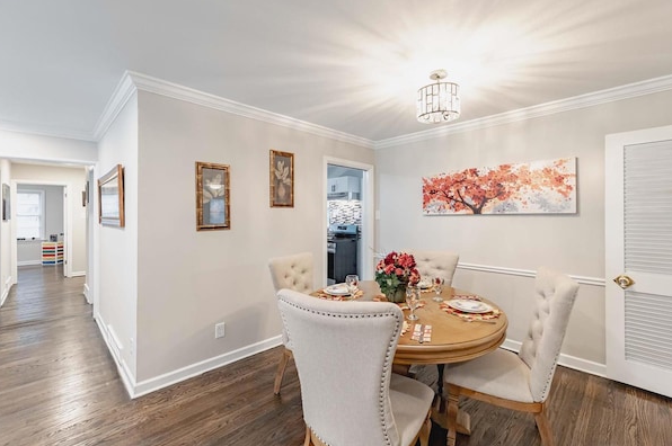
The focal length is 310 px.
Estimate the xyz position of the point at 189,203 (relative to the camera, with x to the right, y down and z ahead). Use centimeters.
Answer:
(-124, -17, 267)

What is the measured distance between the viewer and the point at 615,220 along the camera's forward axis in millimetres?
2476

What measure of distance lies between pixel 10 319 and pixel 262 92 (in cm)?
453

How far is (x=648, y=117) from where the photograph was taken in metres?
2.42

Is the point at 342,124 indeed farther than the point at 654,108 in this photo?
Yes

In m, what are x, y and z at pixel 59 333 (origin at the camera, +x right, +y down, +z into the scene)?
(-3.20, 1.28, 3.70)

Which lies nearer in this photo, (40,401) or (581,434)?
(581,434)

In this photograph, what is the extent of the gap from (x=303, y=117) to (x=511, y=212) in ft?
7.85

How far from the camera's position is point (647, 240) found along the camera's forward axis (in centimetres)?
235

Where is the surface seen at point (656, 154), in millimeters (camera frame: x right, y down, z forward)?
(2467, -526, 2291)

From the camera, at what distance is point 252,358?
3030 mm

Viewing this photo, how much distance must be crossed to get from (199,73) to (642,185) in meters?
3.54

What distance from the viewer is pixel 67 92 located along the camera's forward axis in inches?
108

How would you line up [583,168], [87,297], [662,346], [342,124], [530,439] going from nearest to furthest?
[530,439] → [662,346] → [583,168] → [342,124] → [87,297]

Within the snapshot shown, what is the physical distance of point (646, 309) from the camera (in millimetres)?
2358

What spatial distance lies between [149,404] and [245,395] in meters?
0.66

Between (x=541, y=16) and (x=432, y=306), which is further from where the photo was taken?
(x=432, y=306)

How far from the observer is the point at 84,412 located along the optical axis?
2224 mm

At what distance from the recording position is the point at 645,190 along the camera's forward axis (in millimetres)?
2348

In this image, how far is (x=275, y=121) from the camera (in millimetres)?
3264

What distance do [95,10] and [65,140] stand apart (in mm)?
3162

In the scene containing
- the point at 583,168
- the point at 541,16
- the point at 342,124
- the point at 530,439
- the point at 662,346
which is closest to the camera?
the point at 541,16

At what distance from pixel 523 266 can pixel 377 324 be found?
263 centimetres
